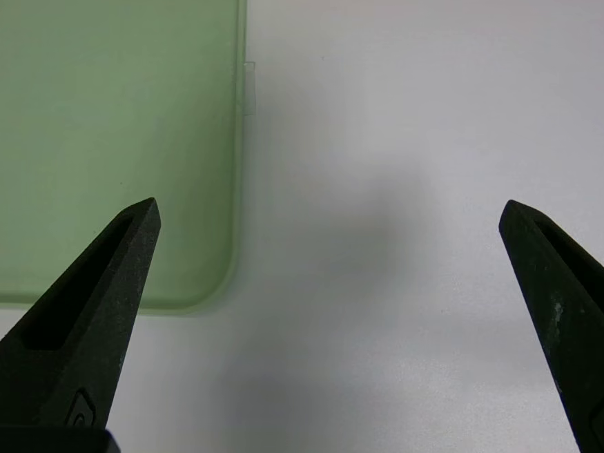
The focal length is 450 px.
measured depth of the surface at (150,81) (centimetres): 26
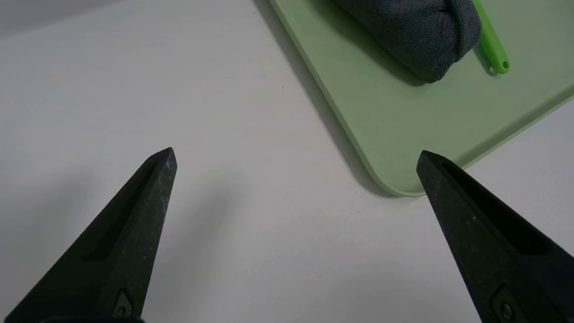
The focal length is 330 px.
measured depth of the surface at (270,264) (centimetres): 21
